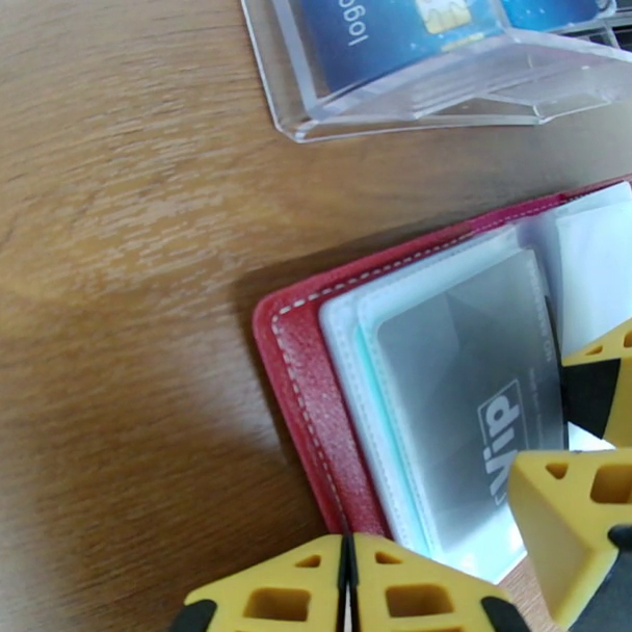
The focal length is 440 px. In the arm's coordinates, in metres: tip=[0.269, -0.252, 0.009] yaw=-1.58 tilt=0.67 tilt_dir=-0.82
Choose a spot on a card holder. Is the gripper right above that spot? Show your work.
Card holder: at (307, 364)
Where the gripper would land: (358, 537)
Error right in the image ≈ -0.015 m
Error up in the image ≈ 0.042 m
Image right, in the arm's axes = (cos(yaw), sin(yaw)) = (cos(-1.58), sin(-1.58)) = (-0.009, -1.000)
Image up, in the arm's axes = (-sin(yaw), cos(yaw)) = (1.000, -0.009)
Move = error right × image right + error up × image up = -0.015 × (-0.009, -1.000) + 0.042 × (1.000, -0.009) = (0.042, 0.015) m
Target = tip + move = (0.269, -0.252) + (0.042, 0.015) = (0.311, -0.237) m
Distance to move = √(0.042² + 0.015²) = 0.045 m
Lined up (within 0.02 m)? 0.045 ≥ 0.02, so no
